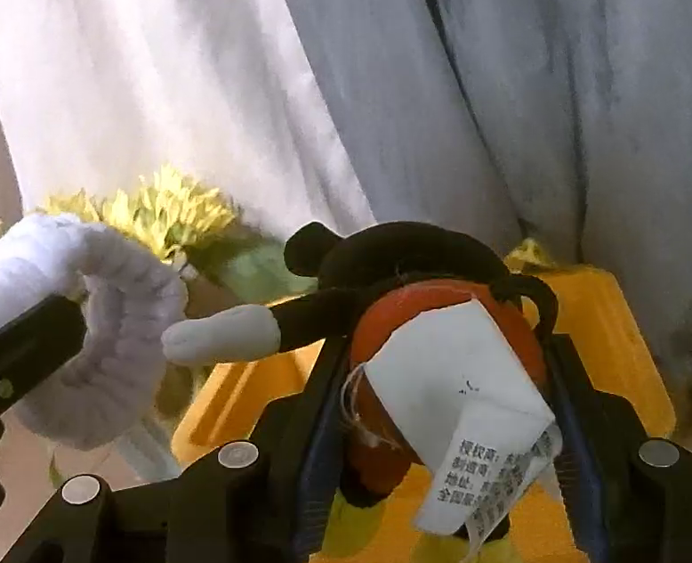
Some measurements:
closer to camera (point (619, 197) vs point (512, 364)): point (512, 364)
point (543, 436) observed depth: 4 inches
camera range to point (406, 414): 4 inches
point (157, 434) depth estimate: 17 inches
